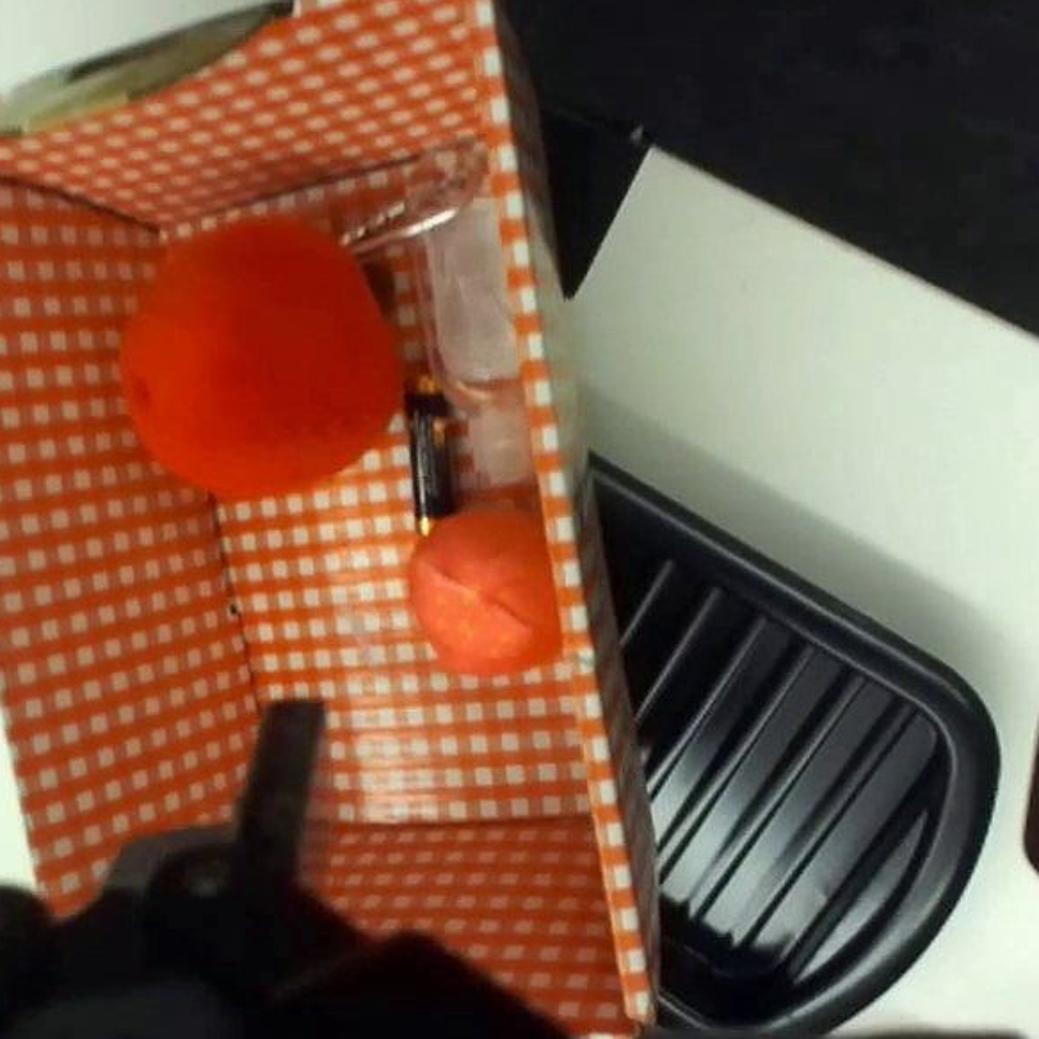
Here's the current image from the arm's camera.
Query: From the middle of the image, which direction, right or left, should a sideways sweep go so that it reaches the border having never met the black plate at (822, 753)?
Result: Left
Query: Suppose the arm on whichever side of the frame is closer handles the red round toy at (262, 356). Is that the left-side arm?
Result: Yes
Query: A vertical line starts at the photo's centre and slides sideways. To reach a side edge without ever crossing the red round toy, which way should it slide, left or right?
Result: Right
